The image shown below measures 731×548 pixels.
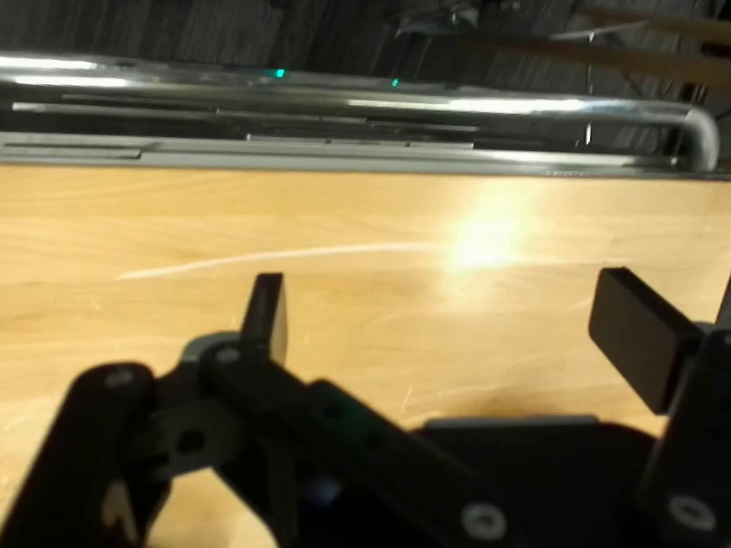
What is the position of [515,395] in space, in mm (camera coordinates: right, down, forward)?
(129, 104, 481)

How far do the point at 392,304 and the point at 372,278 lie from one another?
27mm

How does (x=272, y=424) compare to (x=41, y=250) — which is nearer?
(x=272, y=424)

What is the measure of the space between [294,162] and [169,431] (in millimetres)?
313

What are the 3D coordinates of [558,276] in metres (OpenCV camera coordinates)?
(0.160, 0.002, 0.466)

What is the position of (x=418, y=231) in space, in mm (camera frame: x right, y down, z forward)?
(40, -32, 424)

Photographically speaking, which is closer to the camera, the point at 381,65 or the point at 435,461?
the point at 435,461

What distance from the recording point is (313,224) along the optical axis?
0.40m

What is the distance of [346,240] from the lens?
1.347 ft

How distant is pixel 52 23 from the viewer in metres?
1.00

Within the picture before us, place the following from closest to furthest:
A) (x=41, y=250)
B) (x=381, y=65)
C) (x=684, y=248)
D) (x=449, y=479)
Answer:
(x=449, y=479), (x=41, y=250), (x=684, y=248), (x=381, y=65)

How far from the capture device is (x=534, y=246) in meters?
0.45

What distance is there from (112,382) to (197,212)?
0.948 ft

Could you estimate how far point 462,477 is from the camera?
0.245 feet

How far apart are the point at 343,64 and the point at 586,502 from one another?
118.3cm

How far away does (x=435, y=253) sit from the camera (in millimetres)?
432

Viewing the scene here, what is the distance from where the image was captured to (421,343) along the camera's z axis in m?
0.45

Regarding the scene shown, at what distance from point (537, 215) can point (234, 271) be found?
24.0 cm

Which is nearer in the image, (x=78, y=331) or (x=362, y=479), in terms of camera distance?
(x=362, y=479)

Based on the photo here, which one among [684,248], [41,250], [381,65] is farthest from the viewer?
[381,65]

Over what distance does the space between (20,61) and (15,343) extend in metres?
0.17

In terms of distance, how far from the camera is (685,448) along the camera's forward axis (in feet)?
0.26

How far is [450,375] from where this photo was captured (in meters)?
0.46
